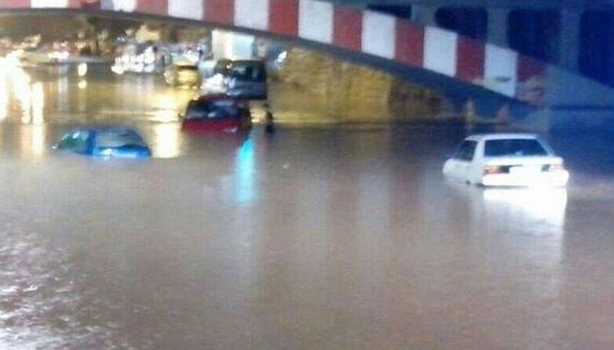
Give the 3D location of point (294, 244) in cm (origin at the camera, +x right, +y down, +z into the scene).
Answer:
(-15, 89, 2080)

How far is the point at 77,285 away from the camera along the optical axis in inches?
683

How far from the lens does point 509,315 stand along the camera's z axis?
15570mm

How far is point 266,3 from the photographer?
4219 centimetres

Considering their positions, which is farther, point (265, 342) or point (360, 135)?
point (360, 135)

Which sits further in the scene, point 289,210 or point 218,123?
point 218,123

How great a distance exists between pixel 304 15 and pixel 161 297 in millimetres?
26632

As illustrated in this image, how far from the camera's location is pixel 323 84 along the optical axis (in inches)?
2717

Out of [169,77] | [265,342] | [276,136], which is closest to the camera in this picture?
[265,342]

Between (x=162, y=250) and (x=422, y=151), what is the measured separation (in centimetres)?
1971

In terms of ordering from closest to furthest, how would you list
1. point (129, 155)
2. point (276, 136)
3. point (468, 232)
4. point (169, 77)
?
point (468, 232)
point (129, 155)
point (276, 136)
point (169, 77)

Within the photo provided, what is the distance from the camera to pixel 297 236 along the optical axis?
2167 cm

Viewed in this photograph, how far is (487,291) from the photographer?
17016mm

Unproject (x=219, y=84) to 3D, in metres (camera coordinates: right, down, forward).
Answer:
(-3.61, -3.71, 66.75)

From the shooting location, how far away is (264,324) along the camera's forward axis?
49.4 feet

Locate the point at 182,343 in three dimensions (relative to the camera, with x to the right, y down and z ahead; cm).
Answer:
(-109, 147, 1415)

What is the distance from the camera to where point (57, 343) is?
14.1 m

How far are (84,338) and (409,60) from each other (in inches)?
1197

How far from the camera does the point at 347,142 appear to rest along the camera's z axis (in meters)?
41.5

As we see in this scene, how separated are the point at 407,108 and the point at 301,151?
2024 cm

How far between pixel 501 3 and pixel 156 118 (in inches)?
480

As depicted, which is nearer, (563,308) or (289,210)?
(563,308)

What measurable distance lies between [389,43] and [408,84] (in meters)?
16.3
